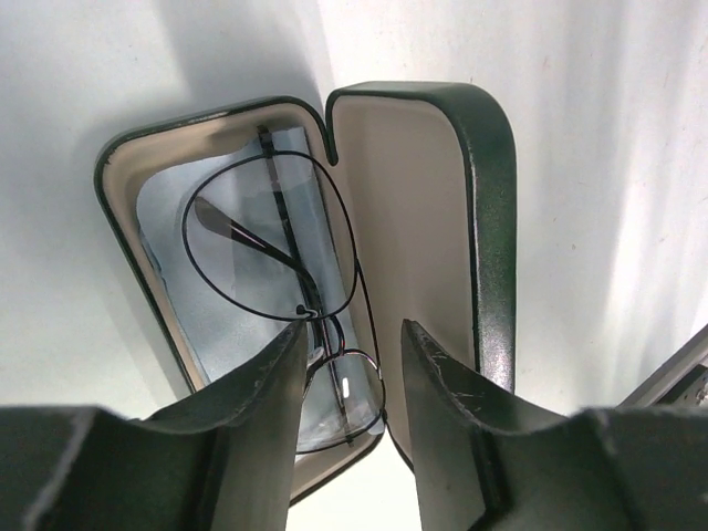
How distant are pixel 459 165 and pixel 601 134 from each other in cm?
20.5

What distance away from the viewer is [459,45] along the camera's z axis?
0.564ft

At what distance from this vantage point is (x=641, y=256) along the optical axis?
1.060ft

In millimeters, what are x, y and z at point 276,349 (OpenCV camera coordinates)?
(-21, 21, 113)

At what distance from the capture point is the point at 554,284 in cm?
27.0

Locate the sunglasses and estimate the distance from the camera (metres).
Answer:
(269,242), 0.154 metres

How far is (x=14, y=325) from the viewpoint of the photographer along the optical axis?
0.122 meters

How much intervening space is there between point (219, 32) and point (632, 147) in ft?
0.833

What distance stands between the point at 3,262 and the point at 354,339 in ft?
0.400

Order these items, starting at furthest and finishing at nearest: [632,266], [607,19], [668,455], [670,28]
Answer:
[632,266] > [670,28] > [607,19] > [668,455]

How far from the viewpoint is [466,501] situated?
6.4 cm

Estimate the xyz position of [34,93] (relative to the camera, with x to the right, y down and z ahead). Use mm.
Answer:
(-81, -44, 108)

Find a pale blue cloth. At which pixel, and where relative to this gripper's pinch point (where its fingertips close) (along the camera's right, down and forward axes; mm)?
(167, 239), offset (-58, -27, -14)

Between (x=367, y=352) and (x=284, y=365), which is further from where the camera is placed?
(x=367, y=352)

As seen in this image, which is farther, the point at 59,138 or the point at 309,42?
the point at 309,42

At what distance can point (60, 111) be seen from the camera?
0.112 m

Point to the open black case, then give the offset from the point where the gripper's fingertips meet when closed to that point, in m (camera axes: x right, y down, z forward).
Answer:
(493,232), offset (0.031, -0.025, -0.058)

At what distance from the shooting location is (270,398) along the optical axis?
0.276 feet

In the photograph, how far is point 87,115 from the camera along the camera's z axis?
115mm

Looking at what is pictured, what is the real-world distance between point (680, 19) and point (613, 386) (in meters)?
0.286
